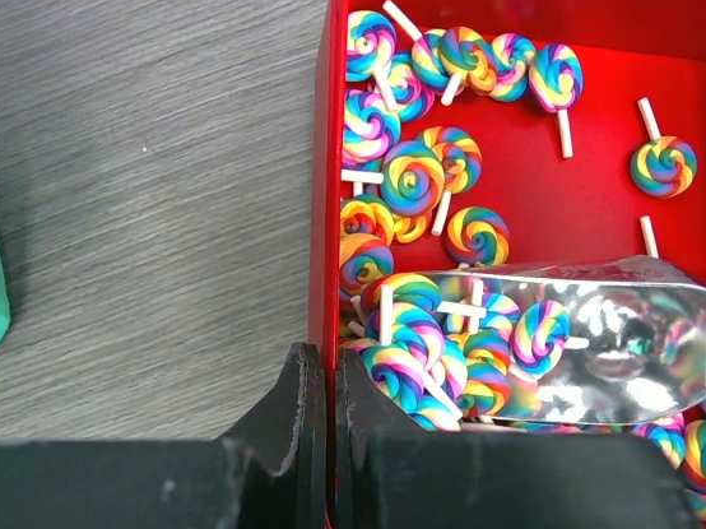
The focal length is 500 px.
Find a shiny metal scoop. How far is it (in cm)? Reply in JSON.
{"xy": [664, 335], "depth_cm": 15.3}
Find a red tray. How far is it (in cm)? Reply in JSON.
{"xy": [669, 46], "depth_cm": 20.8}
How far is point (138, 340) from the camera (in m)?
0.22
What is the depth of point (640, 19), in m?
0.19
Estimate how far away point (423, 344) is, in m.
0.15
